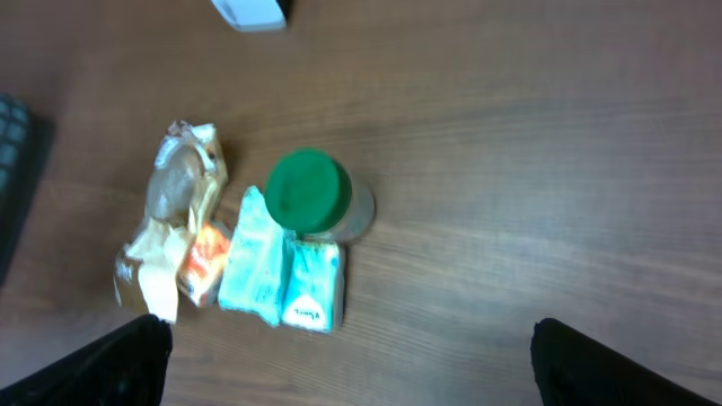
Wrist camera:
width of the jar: 0.059 meters
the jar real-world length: 0.093 meters
